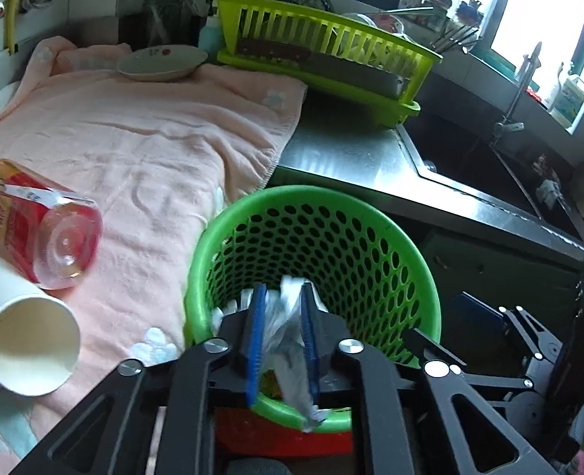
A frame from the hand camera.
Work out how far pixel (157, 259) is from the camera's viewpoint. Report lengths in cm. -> Roughly 20.1 centimetres.
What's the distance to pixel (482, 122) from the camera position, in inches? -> The depth is 27.8 inches.
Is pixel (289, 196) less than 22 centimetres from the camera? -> no
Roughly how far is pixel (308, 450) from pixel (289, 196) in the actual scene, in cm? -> About 39.0 centimetres apart.
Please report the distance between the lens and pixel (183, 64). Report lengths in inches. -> Roughly 17.4 inches.
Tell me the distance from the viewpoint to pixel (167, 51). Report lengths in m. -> 0.469 metres.
